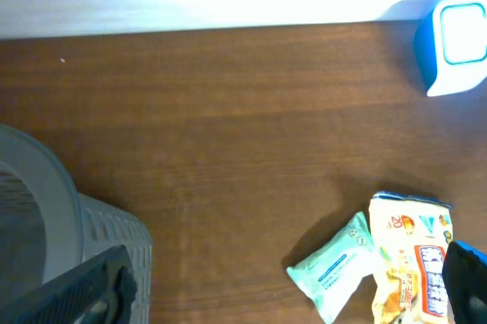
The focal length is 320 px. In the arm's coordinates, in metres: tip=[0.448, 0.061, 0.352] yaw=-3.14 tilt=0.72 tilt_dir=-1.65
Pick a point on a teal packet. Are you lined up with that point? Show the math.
Teal packet: pixel (329, 273)
Spot straight below the gripper: (270, 240)
Offset right in the image ≈ 0.078 m
Offset up in the image ≈ -0.041 m
Image right, in the arm's axes = (cos(yaw), sin(yaw)) = (cos(-3.14), sin(-3.14)) = (-1.000, -0.002)
Image up, in the arm's axes = (-sin(yaw), cos(yaw)) = (0.002, -1.000)
Move = offset right × image right + offset up × image up = 0.078 × (-1.000, -0.002) + (-0.041) × (0.002, -1.000) = (-0.078, 0.041) m
New position = tip + move = (0.448, 0.061) + (-0.078, 0.041) = (0.370, 0.102) m
Distance to move = √((-0.078)² + 0.041²) = 0.088 m
Lined up (within 0.02 m)? 0.088 ≥ 0.02, so no
